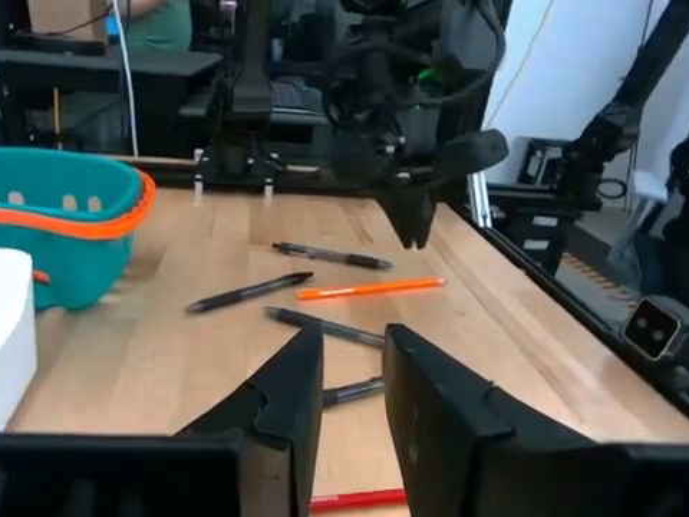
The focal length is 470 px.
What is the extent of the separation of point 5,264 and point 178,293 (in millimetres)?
161

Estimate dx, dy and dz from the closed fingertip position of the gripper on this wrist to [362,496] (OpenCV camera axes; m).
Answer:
(0.009, 0.117, 0.157)

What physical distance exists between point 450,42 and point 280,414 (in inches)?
14.19

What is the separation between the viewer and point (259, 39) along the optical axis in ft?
2.045

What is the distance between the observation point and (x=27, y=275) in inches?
11.29

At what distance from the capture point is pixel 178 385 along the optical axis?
32.6 centimetres

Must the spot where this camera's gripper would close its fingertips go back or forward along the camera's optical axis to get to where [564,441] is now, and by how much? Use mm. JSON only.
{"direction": "back", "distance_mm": 52}

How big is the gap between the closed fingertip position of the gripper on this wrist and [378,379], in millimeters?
258

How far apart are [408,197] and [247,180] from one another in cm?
36.5

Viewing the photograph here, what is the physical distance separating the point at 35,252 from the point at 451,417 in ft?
1.237

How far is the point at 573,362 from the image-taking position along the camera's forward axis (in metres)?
0.422

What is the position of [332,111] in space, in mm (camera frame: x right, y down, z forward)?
(-12, -137, 433)

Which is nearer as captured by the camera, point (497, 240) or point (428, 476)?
point (428, 476)

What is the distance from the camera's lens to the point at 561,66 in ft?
11.639

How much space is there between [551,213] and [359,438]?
27.35 inches

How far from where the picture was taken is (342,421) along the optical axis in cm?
31.8

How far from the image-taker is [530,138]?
3761 mm

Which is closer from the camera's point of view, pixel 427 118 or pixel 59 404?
pixel 59 404

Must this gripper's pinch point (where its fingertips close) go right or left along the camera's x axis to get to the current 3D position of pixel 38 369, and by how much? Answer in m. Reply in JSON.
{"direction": "left", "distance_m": 0.224}

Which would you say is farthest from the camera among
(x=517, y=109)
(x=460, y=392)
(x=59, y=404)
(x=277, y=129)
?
(x=517, y=109)

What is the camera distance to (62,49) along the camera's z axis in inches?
40.61

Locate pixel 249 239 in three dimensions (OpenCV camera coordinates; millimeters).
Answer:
(-120, -24, 577)

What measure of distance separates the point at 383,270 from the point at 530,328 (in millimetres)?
165

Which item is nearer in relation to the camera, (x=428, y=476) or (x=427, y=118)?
(x=428, y=476)

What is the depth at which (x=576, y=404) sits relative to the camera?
370mm

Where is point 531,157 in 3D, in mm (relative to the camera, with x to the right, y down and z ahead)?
(1472, -800, 3788)

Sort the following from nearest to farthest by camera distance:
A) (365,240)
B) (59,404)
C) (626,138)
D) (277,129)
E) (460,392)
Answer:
1. (460,392)
2. (59,404)
3. (365,240)
4. (626,138)
5. (277,129)
